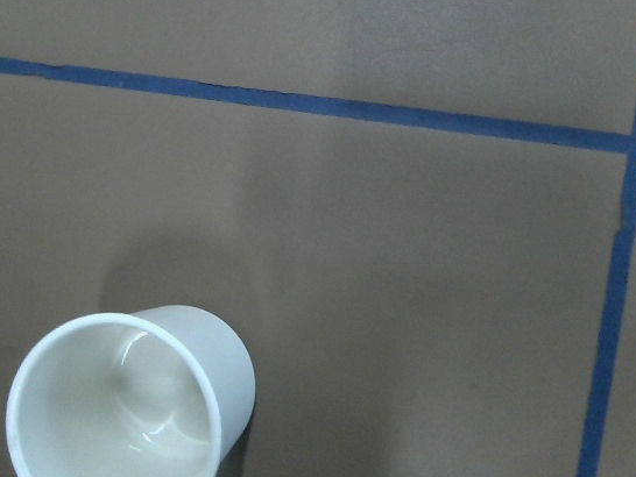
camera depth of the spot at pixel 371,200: 297 millimeters
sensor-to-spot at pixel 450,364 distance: 291 millimeters
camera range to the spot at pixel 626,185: 283 millimeters
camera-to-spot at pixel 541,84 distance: 289 millimeters
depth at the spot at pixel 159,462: 281 millimeters
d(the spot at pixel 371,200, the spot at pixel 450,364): 98 millimeters
